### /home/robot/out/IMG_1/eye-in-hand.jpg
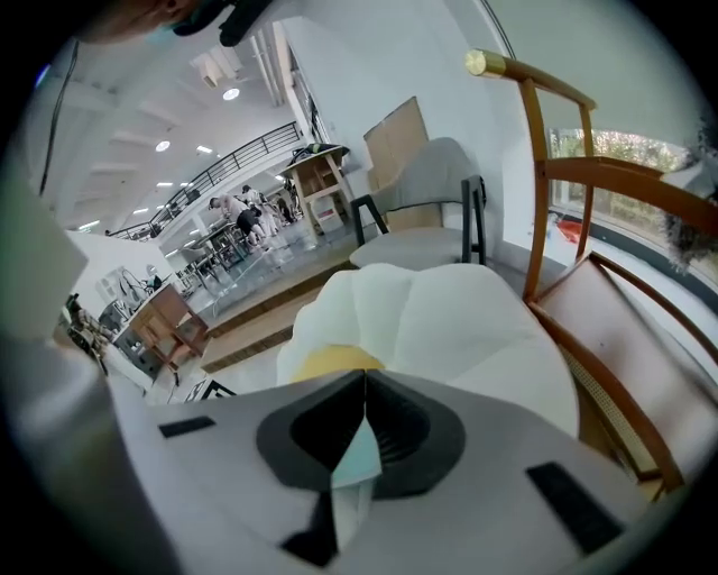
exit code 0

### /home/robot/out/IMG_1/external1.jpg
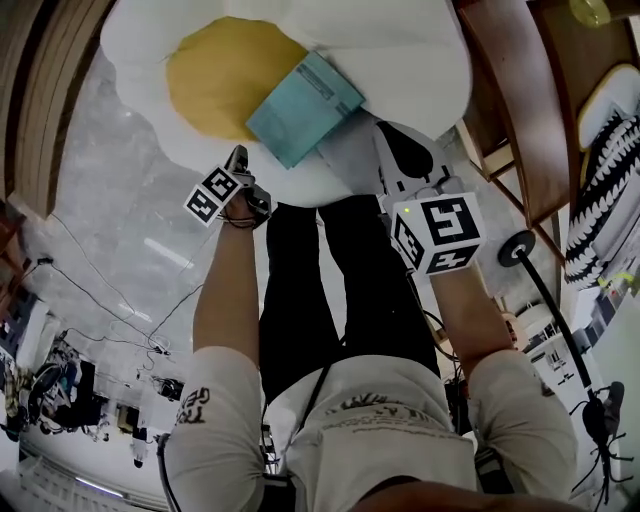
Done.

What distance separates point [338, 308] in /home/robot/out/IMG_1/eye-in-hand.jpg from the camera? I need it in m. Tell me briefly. Approximately 0.614 m.
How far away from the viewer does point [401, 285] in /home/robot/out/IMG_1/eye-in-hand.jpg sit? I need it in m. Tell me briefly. The camera is 0.407 m from point [401, 285] in /home/robot/out/IMG_1/eye-in-hand.jpg.
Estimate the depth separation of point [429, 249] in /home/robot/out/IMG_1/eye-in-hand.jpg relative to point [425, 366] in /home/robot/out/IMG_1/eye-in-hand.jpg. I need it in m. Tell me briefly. Around 0.161 m deeper.
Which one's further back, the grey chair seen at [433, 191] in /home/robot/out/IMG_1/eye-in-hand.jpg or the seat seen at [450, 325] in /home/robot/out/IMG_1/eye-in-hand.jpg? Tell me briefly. The grey chair is further away.
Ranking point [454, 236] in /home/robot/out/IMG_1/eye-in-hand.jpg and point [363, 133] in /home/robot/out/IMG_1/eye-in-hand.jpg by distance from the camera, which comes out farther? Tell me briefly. Point [363, 133] in /home/robot/out/IMG_1/eye-in-hand.jpg is further away.
